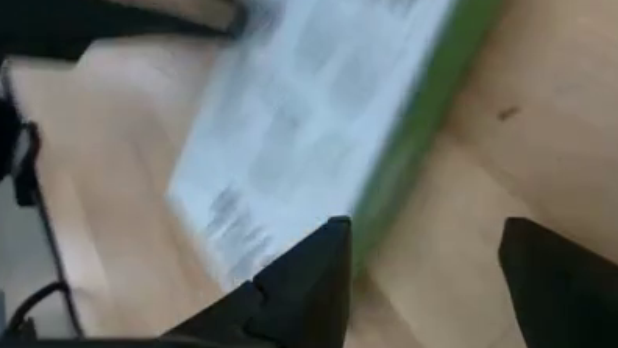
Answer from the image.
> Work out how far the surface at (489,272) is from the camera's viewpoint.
It's roughly 11.3cm from the lens.
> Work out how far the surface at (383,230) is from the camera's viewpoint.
It's roughly 13.7cm from the lens.
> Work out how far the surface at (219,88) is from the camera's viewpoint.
It's roughly 19.1cm from the lens.
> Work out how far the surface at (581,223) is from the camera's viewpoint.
It's roughly 9.7cm from the lens.
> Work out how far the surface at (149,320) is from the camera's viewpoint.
It's roughly 23.9cm from the lens.
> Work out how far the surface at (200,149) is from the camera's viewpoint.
It's roughly 19.8cm from the lens.
